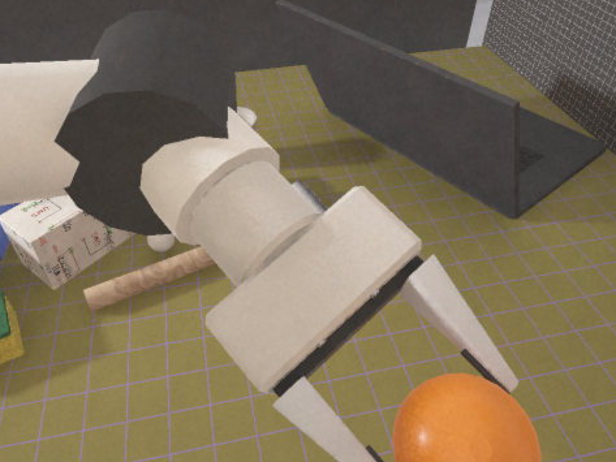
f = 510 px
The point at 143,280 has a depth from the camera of 54.5 cm.
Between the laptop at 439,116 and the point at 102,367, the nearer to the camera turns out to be the point at 102,367.
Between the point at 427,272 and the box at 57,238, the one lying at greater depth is the box at 57,238.
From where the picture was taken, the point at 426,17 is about 106.8 cm away.
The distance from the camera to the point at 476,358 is 24.1 cm.
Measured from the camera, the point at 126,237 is 61.7 cm away.
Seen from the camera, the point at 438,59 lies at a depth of 98.7 cm.
